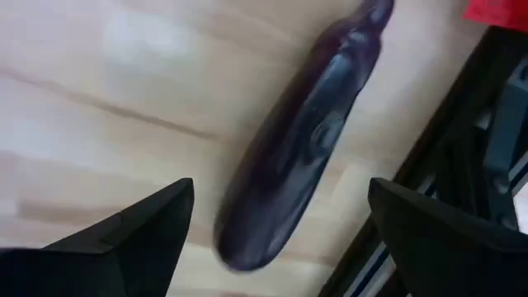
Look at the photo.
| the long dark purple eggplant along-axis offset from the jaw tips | 24 millimetres |
